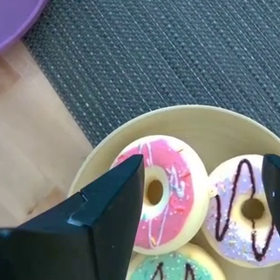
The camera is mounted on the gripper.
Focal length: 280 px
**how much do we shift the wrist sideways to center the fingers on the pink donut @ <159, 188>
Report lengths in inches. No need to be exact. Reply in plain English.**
1 in to the left, roughly.

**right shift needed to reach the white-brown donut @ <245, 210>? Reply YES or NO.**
YES

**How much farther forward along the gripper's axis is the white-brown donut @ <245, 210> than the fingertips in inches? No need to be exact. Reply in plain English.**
3 in more.

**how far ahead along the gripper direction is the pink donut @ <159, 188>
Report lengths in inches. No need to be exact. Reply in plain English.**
3 in forward.

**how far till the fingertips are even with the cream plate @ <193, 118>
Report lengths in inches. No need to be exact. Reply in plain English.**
About 5 in, forward only.

